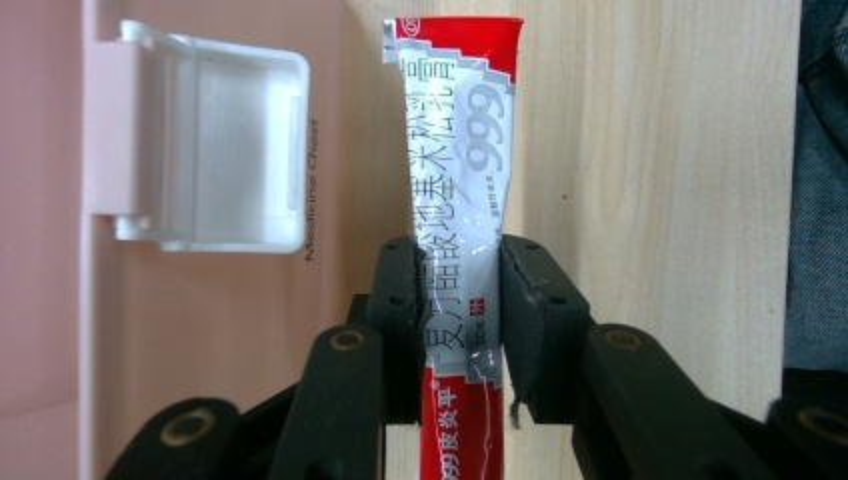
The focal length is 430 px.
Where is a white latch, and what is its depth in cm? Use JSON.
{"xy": [195, 111], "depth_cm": 9.2}
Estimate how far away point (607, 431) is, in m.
0.063
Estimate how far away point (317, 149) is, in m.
0.171
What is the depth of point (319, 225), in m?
0.177
